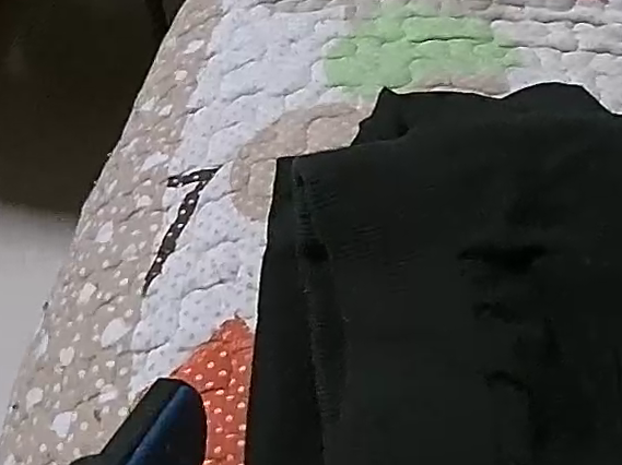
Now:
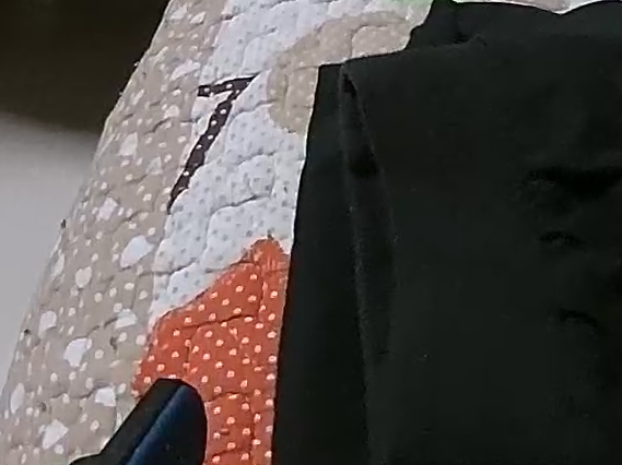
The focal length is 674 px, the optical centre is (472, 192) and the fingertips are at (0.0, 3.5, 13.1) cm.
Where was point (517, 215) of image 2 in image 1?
[451, 290]
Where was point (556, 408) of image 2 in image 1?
[491, 460]
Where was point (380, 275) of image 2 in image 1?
[334, 349]
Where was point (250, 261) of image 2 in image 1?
[219, 339]
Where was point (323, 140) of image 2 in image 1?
[281, 227]
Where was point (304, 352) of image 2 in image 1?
[269, 419]
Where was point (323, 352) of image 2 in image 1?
[286, 418]
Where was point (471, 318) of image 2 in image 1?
[413, 384]
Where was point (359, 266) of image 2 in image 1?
[314, 342]
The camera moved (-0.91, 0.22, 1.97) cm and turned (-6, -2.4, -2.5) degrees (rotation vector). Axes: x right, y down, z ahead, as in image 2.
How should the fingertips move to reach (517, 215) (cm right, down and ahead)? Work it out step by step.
In image 1: (451, 290)
Lens distortion: small
Corrected for the turn = (451, 290) rotated by (6, 2.4, 2.5) degrees = (477, 218)
Parallax in x = 477 − 517 = -40 px
Pixels from centre = 477 − 472 = 5 px
Depth = (focal length × move right − pixels from centre × move ahead) ÷ parallax = (674 × (-0.91) − 5 × 1.97) ÷ (-40) = (-613.34 − 9.85) ÷ (-40) = -623.19 ÷ (-40) = 15.6 cm
Right of the camera = (x − centre x) × depth ÷ focal length = (517 − 472) × 15.6 ÷ 674 = 1.0 cm
Down from the camera = (y − centre y) × depth ÷ focal length = (215 − 192) × 15.6 ÷ 674 = 0.5 cm
Offset = (right, down, depth) − fingertips = (1.0, 0.5, 15.6) − (0.0, 3.5, 13.1) = (1.0, -3.0, 2.5) cm
Between the fingers? no
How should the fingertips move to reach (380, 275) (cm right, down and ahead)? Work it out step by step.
In image 1: (334, 349)
Lens distortion: too large to triangulate
Depth by eye ≈ 16.1 cm
Right of the camera = (x − centre x) × depth ÷ focal length = (380 − 472) × 16.1 ÷ 674 = -2.2 cm
Down from the camera = (y − centre y) × depth ÷ focal length = (275 − 192) × 16.1 ÷ 674 = 2.0 cm
Offset = (right, down, depth) − fingertips = (-2.2, 2.0, 16.1) − (0.0, 3.5, 13.1) = (-2.2, -1.5, 3.0) cm
Between the fingers? no
